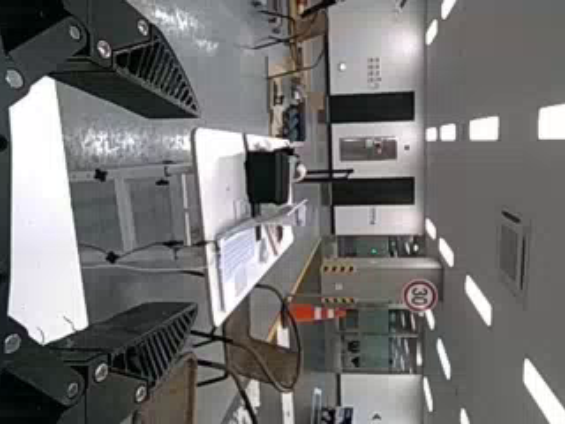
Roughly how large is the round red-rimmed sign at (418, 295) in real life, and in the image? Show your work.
True size ≈ 43.7 cm
Endpoints: (403, 295), (436, 295)
Apparent size = 436 - 403 = 33 px
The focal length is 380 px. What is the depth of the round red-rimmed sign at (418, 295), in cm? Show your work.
Depth = focal length × true size / apparent size = 380 × 43.7 / 33 = 503.2 cm
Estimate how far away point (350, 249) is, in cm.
1055.1
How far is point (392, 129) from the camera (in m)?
10.21
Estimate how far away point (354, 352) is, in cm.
1019.4
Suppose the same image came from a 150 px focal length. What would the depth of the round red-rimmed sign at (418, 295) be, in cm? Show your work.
Depth = focal length × true size / apparent size = 150 × 43.7 / 33 = 198.6 cm
